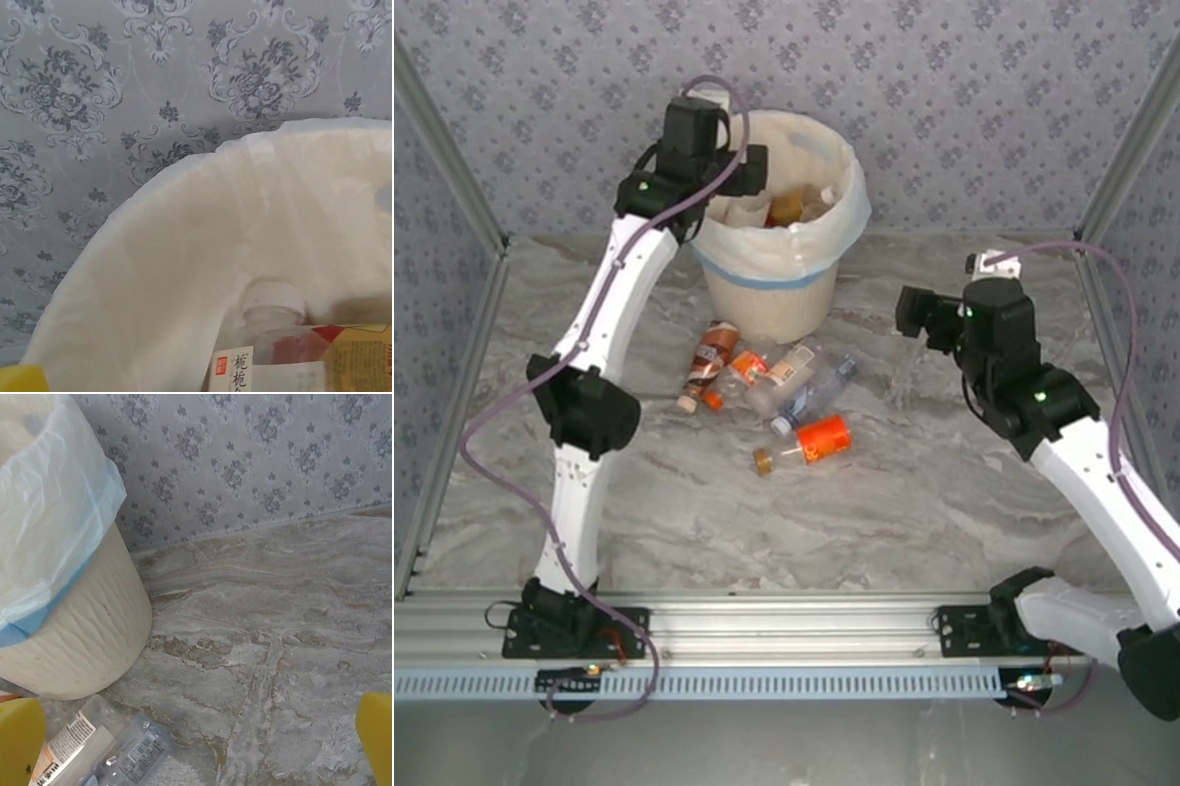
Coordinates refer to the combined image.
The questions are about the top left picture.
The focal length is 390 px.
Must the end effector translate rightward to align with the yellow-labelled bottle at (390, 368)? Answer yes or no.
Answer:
yes
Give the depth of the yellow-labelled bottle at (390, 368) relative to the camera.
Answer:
22.7 centimetres
